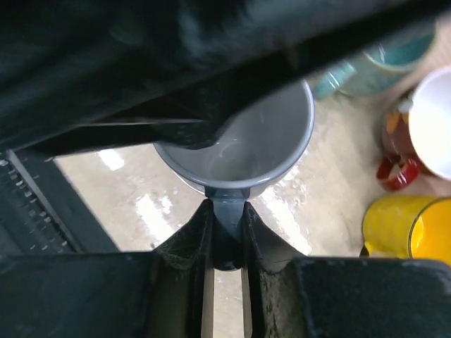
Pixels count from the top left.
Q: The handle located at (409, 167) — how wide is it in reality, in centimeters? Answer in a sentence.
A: The span of the handle located at (409, 167) from edge to edge is 4 centimeters.
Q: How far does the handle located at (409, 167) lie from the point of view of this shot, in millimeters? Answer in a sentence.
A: The distance from the camera to the handle located at (409, 167) is 268 millimeters.
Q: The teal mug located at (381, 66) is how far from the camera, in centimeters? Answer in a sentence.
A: Looking through the camera, the teal mug located at (381, 66) is about 25 centimeters away.
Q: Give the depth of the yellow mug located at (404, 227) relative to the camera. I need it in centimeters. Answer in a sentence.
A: Along the camera's viewing axis, the yellow mug located at (404, 227) is 26 centimeters out.
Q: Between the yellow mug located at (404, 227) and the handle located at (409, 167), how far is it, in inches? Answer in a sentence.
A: The Euclidean distance from the handle located at (409, 167) to the yellow mug located at (404, 227) measures 2 inches.
